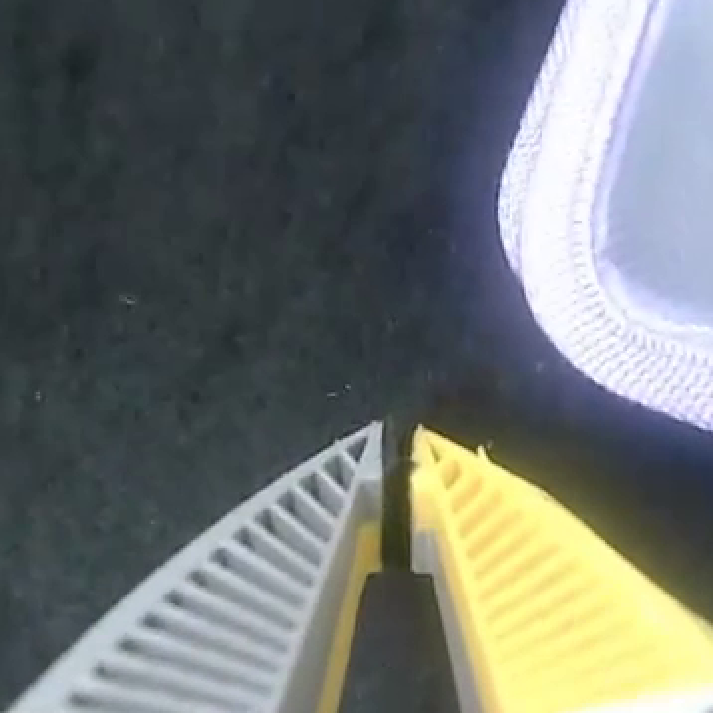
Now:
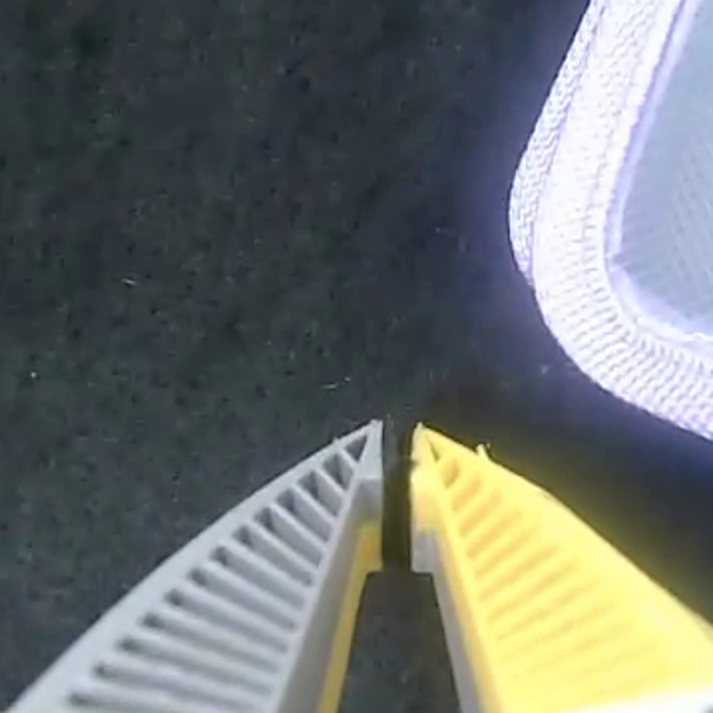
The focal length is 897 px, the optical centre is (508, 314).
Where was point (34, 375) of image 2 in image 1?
[39, 397]
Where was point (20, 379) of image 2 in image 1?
[25, 402]
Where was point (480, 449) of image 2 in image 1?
[480, 450]
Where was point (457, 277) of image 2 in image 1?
[448, 279]
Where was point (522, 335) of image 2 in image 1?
[515, 334]
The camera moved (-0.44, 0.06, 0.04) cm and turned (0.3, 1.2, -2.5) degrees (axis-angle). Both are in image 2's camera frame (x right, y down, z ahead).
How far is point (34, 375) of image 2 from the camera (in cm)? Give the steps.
In image 1: (39, 397)
Lens distortion: small
With the camera's turn undone = (39, 397) rotated by (-0.3, -1.2, 2.5) degrees = (11, 382)
Shift in x = 11 - 34 = -23 px
Pixels from centre = 11 - 508 = -497 px
Depth = (focal length × move right - pixels from centre × move ahead) / shift = (897 × (-0.44) - (-497) × 0.04) / (-23) = (-394.68 - (-19.88)) / (-23) = -374.8 / (-23) = 16.3 cm
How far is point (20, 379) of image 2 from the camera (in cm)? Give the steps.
In image 1: (25, 402)
Lens distortion: small
With the camera's turn undone = (25, 402) rotated by (-0.3, -1.2, 2.5) degrees = (-3, 386)
Shift in x = -3 - 20 = -23 px
Pixels from centre = -3 - 508 = -511 px
Depth = (focal length × move right - pixels from centre × move ahead) / shift = (897 × (-0.44) - (-511) × 0.04) / (-23) = (-394.68 - (-20.44)) / (-23) = -374.24 / (-23) = 16.3 cm
